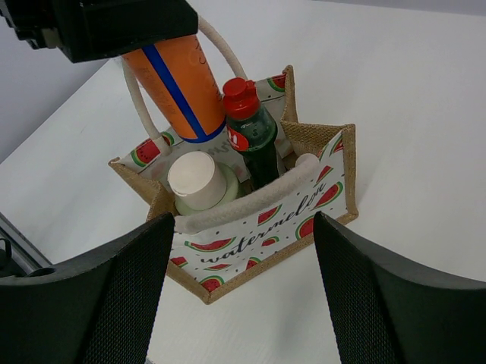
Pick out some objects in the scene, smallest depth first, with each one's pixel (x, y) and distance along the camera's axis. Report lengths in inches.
- green bottle: [252, 131], 10.4 in
- watermelon print bag: [215, 252], 10.7 in

